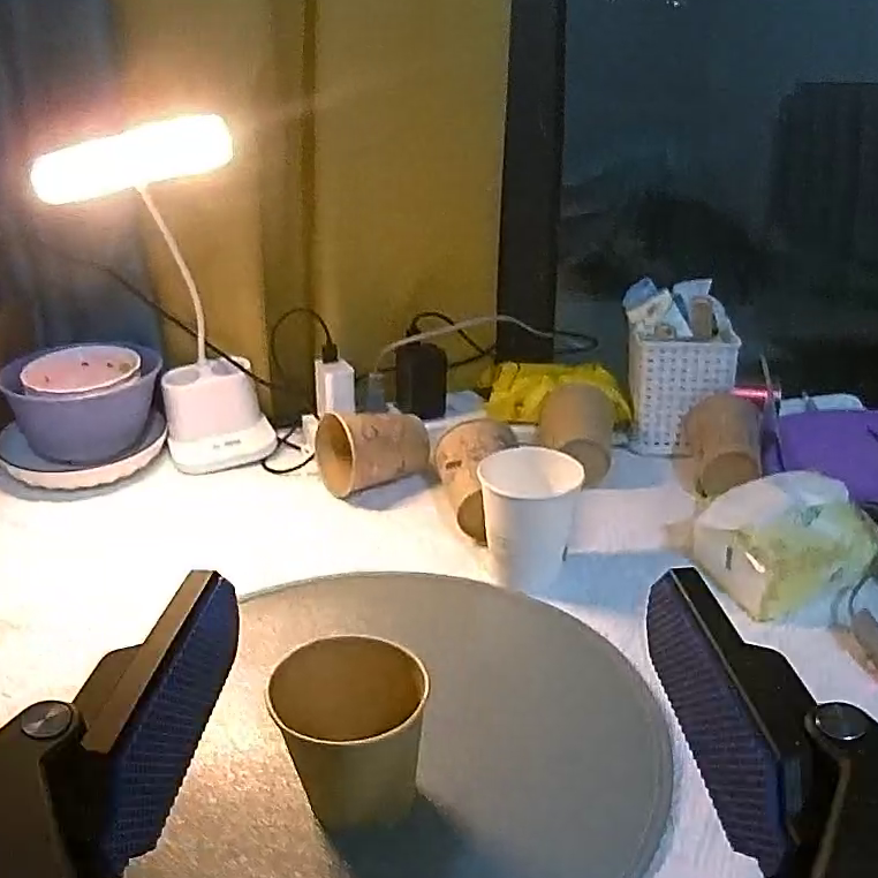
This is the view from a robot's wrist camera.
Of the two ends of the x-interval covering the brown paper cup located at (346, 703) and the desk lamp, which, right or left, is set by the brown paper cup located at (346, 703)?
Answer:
right
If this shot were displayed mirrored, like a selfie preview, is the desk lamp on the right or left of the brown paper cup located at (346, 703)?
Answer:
right
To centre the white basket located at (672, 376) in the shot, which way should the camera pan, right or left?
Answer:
right
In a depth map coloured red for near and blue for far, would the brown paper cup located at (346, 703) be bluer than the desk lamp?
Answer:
no
